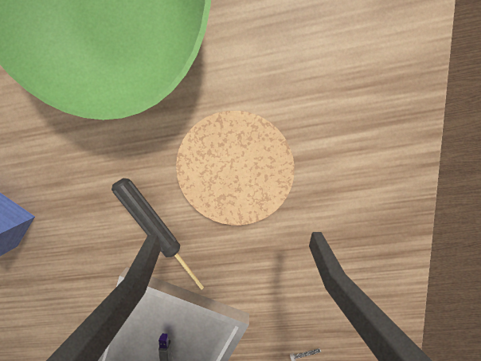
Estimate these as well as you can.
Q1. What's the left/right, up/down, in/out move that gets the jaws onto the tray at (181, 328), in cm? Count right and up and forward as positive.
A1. [-5.8, -15.3, 2.3]

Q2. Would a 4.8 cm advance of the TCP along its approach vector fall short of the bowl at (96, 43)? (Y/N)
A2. Y.

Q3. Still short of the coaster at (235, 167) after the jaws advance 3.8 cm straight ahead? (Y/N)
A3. Y.

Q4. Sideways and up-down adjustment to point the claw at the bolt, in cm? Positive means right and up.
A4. [6.9, -17.2]

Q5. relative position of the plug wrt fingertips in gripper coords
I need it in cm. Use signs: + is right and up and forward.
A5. [-7.4, -16.9, 0.8]

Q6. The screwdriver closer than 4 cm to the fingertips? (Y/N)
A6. N.

